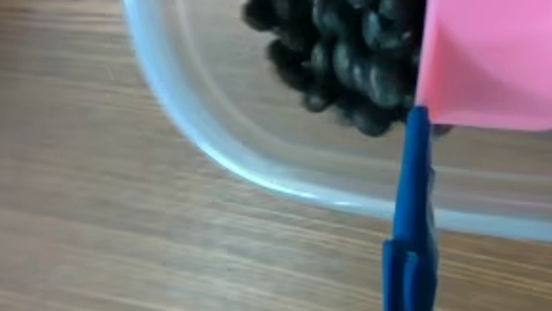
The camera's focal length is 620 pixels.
(1) Let me know the depth of the spot at (459, 161). Roughly is fine.
Solution: 8 inches
(2) Camera distance of the spot at (461, 248)? Roughly is fine.
Solution: 8 inches
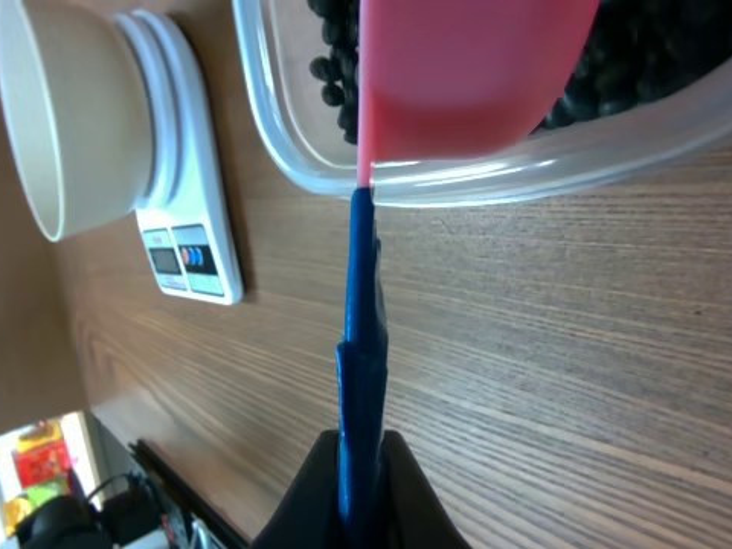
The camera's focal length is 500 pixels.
(3) Let me know the depth of the spot at (227, 180). Roughly is fine.
Solution: 14 inches
(4) Camera distance of the spot at (549, 270)? Roughly is fine.
Solution: 7 inches
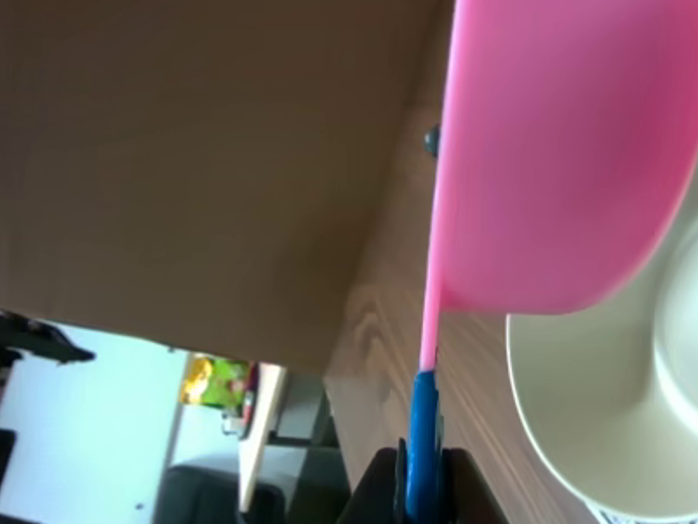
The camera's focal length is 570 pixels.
(5) Let me know the depth of the spot at (404, 425). Roughly is fine.
Solution: 25 inches
(6) Camera distance of the spot at (221, 239)? Roughly is fine.
Solution: 37 inches
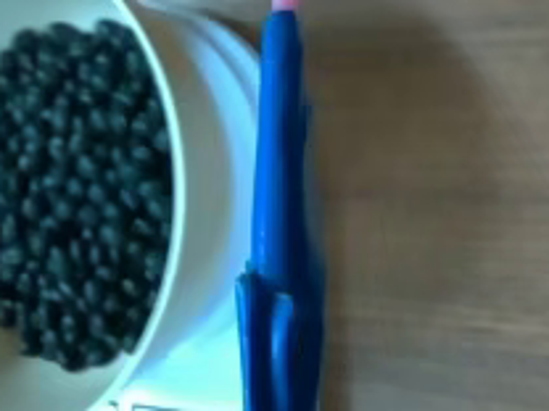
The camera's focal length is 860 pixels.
(7) Let me know the depth of the spot at (428, 256). Roughly is fine.
Solution: 12 inches
(8) Camera distance of the spot at (547, 375)? Roughly is fine.
Solution: 12 inches
